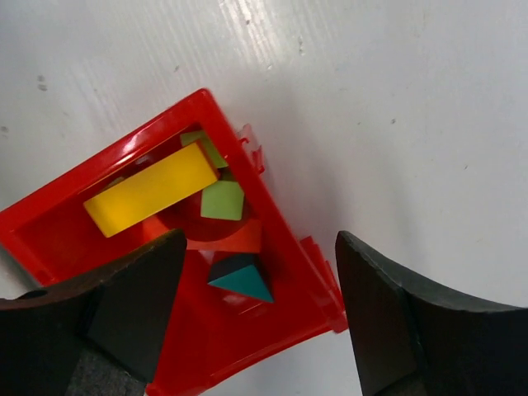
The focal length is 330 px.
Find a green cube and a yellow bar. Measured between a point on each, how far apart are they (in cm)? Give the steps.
Green cube: at (223, 198), depth ≈ 19.7 cm
Yellow bar: at (186, 172), depth ≈ 17.9 cm
Difference in the image plane ≈ 2.3 cm
Depth difference = 19.7 - 17.9 = 1.8 cm
Straight-line distance = √(difference in the image plane² + depth difference²) = √(2.3² + 1.8²) = 2.9 cm
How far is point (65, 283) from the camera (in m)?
0.086
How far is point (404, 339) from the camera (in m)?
0.073
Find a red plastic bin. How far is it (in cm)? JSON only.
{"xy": [220, 332], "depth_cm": 25.1}
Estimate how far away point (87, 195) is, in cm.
18.6
